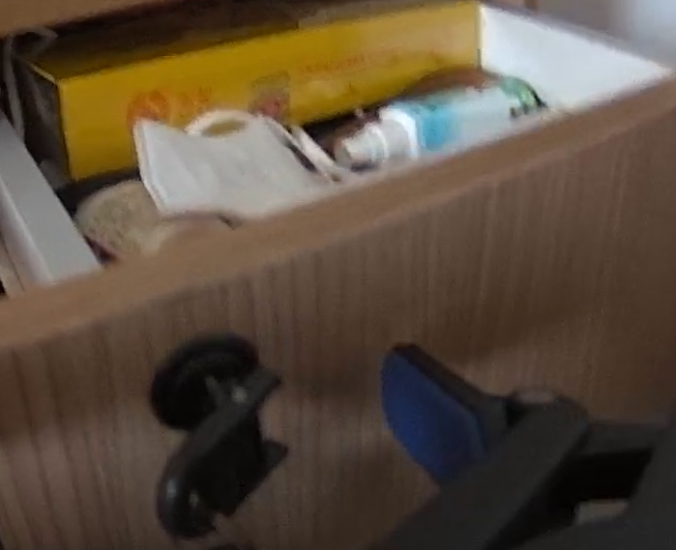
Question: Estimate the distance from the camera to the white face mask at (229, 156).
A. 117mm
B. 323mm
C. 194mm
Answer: B

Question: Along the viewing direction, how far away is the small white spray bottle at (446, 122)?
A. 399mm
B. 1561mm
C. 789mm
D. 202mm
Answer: A

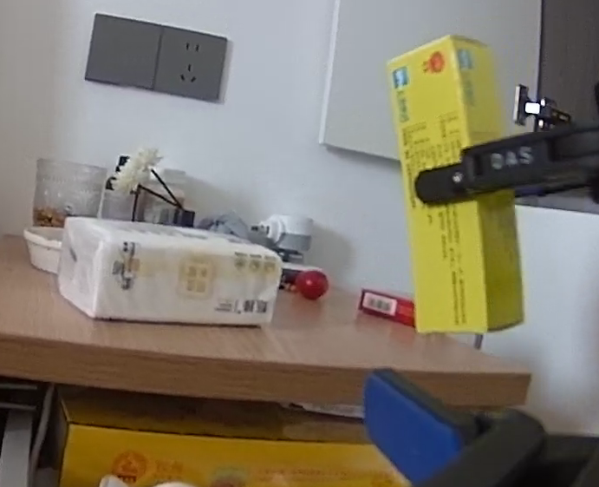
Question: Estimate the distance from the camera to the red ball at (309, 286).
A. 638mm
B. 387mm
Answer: A

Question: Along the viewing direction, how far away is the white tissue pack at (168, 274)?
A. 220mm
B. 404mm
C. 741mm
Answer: B

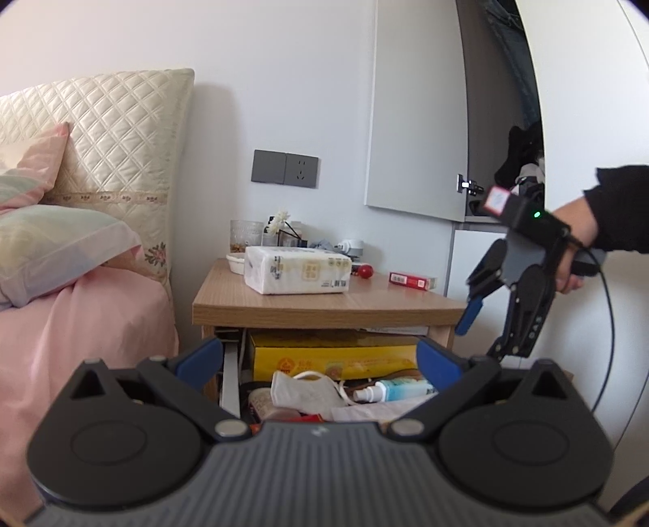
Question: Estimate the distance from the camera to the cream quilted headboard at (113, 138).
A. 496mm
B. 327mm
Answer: A

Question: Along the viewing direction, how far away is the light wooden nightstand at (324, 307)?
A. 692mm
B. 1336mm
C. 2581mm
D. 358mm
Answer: D

